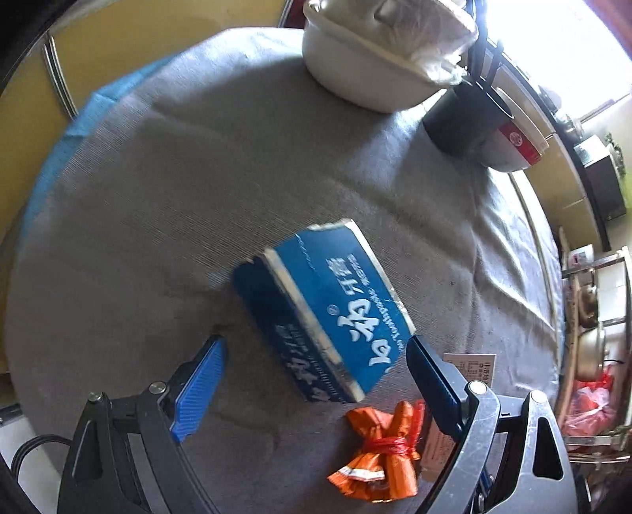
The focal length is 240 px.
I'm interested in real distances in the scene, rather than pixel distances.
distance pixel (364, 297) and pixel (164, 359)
12.0 centimeters

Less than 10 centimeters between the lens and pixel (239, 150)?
no

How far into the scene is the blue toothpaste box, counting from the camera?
11.3 centimeters

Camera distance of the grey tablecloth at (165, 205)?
13.3 centimeters

